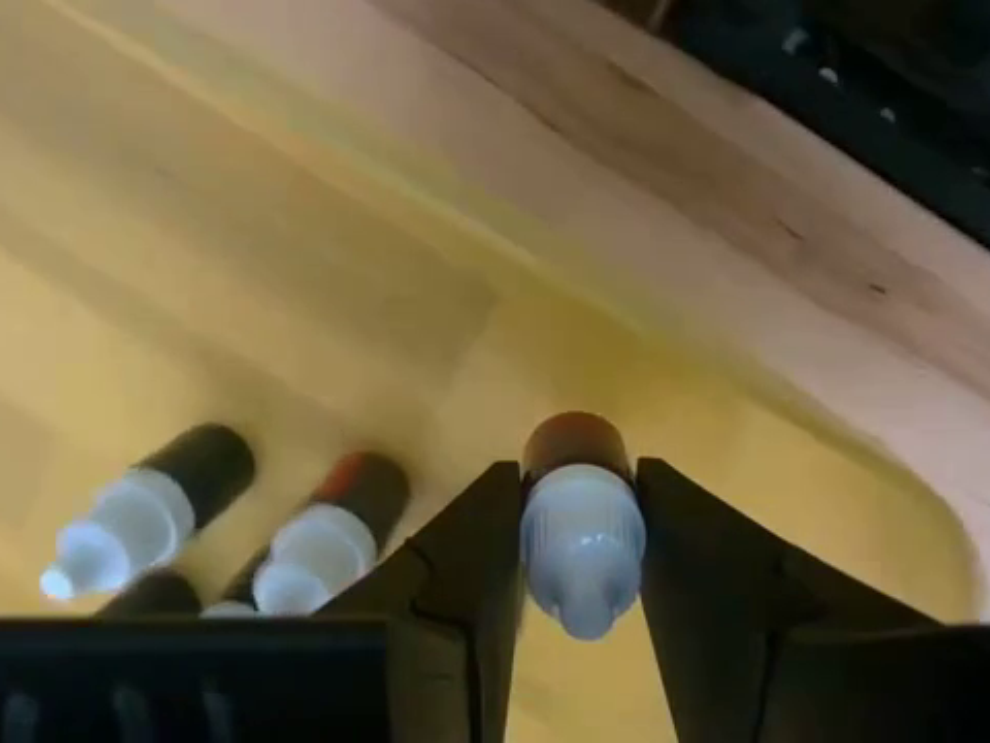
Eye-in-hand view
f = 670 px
1. What's the left-right separation from the fingertips to the white-capped bottle seen at (578, 527)?
left: 0.003m
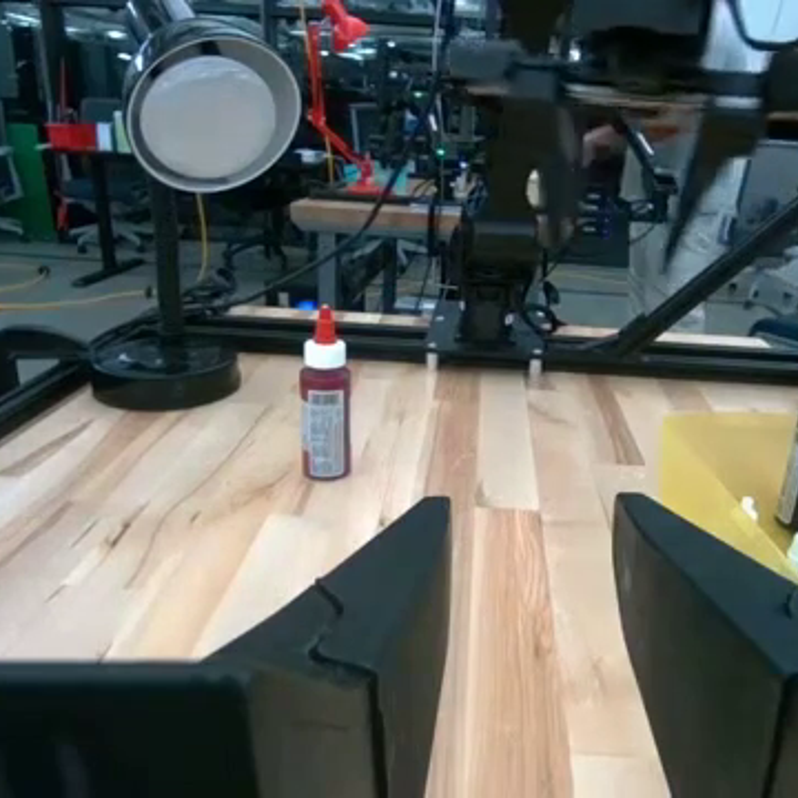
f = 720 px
2. What's the left-right separation from the fingertips to the white cap seen at (326, 355)?
left: 0.109m
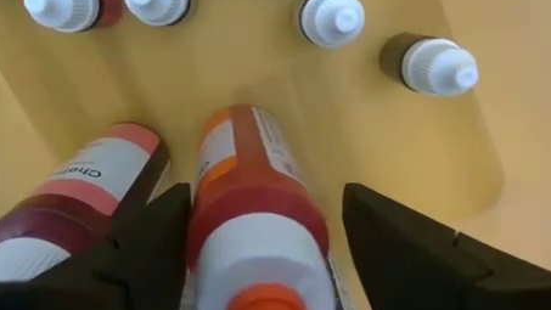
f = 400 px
3. What's the left-right separation from the fingertips to the red bottle seen at (72, 201)?
left: 0.053m
